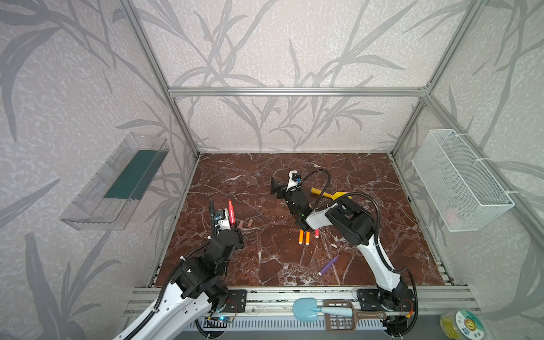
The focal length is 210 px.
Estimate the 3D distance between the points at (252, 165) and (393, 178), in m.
0.777
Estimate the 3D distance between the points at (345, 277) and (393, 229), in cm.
32.1
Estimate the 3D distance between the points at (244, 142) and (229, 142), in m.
0.084
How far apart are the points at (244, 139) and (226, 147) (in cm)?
14.0
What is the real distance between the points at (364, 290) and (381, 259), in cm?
23.3
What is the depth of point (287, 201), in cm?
88.0
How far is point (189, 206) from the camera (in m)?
1.007
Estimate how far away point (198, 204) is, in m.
1.022
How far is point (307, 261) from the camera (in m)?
0.850
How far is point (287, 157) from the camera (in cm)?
121.9
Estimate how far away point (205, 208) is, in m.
1.000
